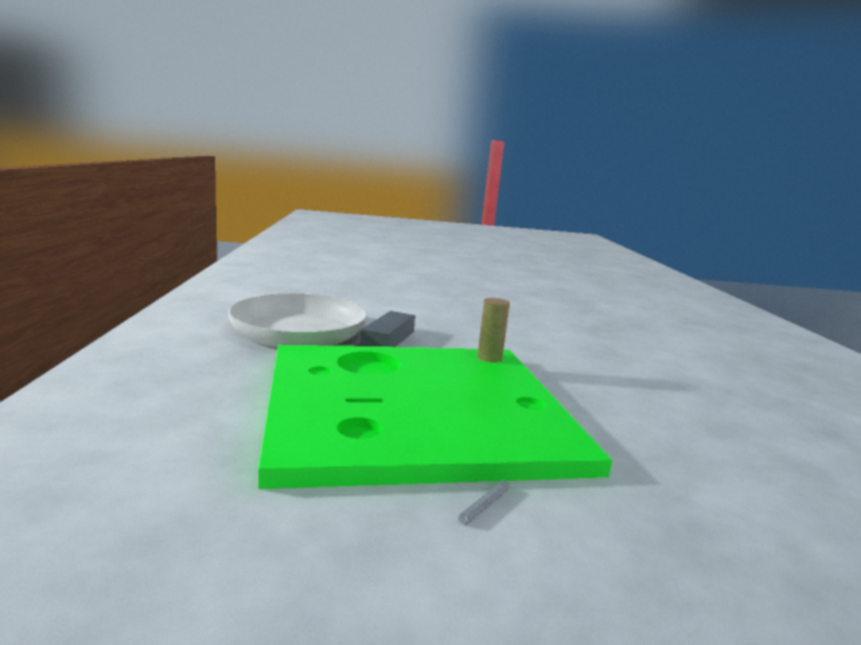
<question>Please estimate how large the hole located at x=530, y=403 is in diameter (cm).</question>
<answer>2.3</answer>
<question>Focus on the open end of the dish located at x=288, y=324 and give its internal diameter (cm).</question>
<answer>13.5</answer>
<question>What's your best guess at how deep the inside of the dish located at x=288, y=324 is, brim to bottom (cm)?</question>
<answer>2.0</answer>
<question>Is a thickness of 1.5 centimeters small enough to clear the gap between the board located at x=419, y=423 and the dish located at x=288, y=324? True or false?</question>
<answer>False</answer>
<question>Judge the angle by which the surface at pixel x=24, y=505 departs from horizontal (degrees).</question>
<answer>0</answer>
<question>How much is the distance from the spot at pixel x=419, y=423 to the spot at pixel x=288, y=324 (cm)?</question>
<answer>26.4</answer>
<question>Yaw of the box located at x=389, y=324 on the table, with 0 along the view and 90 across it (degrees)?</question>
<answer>16</answer>
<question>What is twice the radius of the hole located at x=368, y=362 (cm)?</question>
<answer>5.5</answer>
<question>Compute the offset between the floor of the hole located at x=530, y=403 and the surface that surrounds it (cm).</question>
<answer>0.4</answer>
